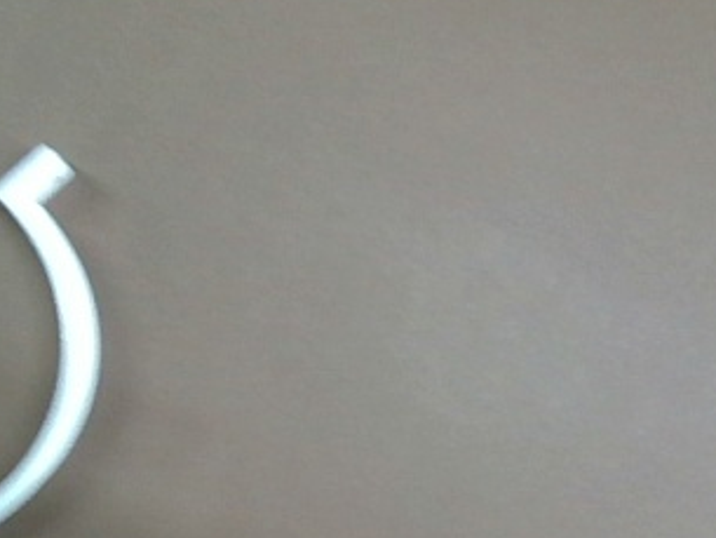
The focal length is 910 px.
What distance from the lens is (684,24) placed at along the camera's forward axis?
41.5 centimetres

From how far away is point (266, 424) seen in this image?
0.38m

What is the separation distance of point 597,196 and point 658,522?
154 millimetres

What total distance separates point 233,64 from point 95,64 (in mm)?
52

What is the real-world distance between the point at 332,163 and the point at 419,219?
43 mm

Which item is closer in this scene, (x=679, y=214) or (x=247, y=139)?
(x=247, y=139)

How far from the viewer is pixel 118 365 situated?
0.37m

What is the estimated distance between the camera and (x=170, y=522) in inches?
14.50

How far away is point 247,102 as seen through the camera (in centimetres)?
38.1

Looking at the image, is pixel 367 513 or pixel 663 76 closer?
pixel 367 513

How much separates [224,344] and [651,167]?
0.20 meters

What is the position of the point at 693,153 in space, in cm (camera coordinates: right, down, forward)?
(15.4, -5.3, 41.3)

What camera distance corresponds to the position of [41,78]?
14.51 inches

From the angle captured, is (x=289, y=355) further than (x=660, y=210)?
No

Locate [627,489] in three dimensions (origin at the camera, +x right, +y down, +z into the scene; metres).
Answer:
(0.125, 0.101, 0.402)

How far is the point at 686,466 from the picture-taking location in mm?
407

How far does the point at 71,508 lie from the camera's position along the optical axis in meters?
0.36

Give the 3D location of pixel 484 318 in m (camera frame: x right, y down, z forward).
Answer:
(0.055, 0.022, 0.394)

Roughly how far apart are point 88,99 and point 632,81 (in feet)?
0.75

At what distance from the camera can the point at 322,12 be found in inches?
15.26

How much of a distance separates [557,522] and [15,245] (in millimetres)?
253
